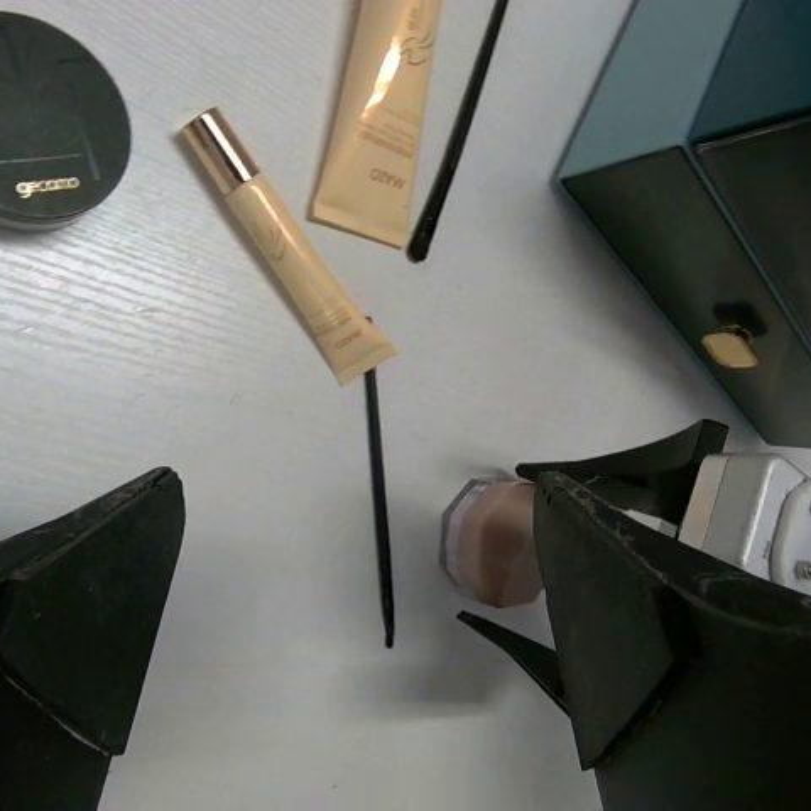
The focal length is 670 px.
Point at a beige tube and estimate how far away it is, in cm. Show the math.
Position in the image: (352, 345)
Opposite edges: (206, 113), (368, 369)
Size in pixels = √((368 − 206)² + (369 − 113)²) = 303 px
True size ≈ 12.3 cm
Depth = focal length × true size ÷ size in pixels = 670 × 12.3 ÷ 303 = 27.2 cm
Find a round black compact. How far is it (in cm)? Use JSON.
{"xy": [17, 114], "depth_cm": 20.2}
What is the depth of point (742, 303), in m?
0.408
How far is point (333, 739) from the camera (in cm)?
31.5
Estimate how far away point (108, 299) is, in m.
0.246
